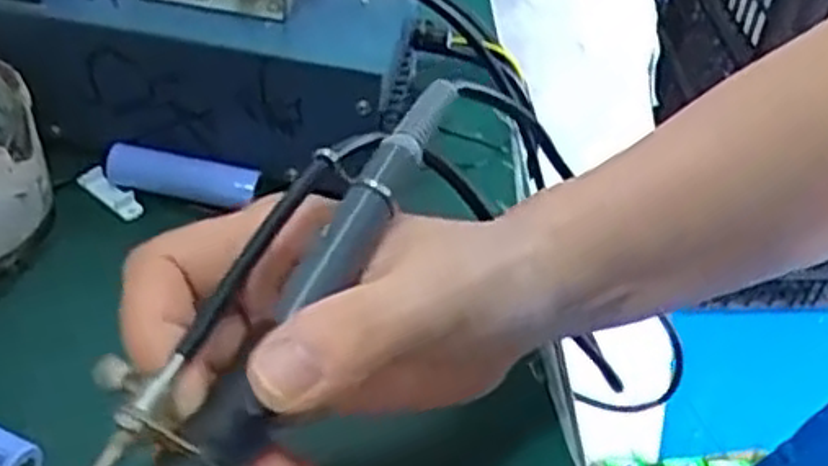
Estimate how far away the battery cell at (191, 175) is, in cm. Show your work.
Edge pixels: (105, 162), (255, 192)
True size ≈ 6.4 cm
Size in the image = √((255 - 105)² + (192 - 162)²) = 153 px
Focal length ≈ 970 px
Depth = focal length × true size / size in the image = 970 × 6.4 / 153 = 40.6 cm
